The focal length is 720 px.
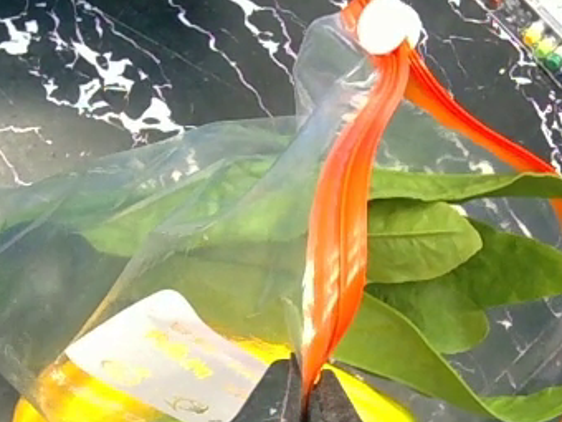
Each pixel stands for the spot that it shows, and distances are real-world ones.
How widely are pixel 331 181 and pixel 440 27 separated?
0.384 metres

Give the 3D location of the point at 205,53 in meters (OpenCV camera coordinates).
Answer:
(-0.043, -0.091, 0.435)

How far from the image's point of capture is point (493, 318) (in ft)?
1.397

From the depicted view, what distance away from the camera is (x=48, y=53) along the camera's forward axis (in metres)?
0.406

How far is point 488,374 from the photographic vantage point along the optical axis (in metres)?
0.410

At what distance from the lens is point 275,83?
1.450 ft

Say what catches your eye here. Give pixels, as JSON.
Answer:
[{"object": "floppy zip-top bag", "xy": [124, 254]}]

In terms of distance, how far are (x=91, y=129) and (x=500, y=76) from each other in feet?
0.911

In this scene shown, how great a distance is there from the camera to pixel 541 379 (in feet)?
1.378

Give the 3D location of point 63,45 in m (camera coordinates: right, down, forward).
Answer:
(-0.119, -0.090, 0.410)

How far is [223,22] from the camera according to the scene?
0.447 m

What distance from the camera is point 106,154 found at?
393 mm

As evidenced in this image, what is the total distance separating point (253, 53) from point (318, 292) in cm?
33.2

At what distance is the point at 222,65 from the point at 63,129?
4.00 inches

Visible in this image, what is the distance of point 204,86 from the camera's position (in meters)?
0.427
